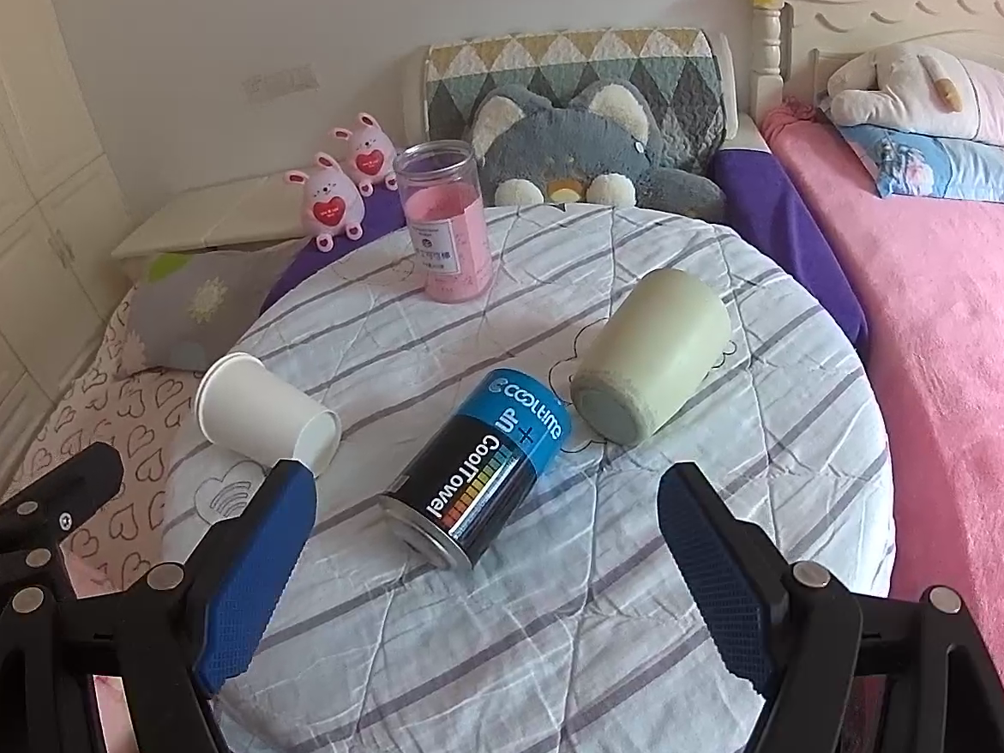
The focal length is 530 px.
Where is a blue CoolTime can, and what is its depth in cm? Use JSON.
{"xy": [458, 493], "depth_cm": 25.8}
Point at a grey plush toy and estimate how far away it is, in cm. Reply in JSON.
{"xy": [596, 148], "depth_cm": 95.5}
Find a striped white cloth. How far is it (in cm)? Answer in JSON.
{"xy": [558, 683], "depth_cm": 21.8}
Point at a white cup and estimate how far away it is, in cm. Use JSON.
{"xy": [248, 412], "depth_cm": 33.0}
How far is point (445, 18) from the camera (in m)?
1.165
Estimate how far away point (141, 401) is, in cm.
110.1
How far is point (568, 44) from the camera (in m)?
1.048
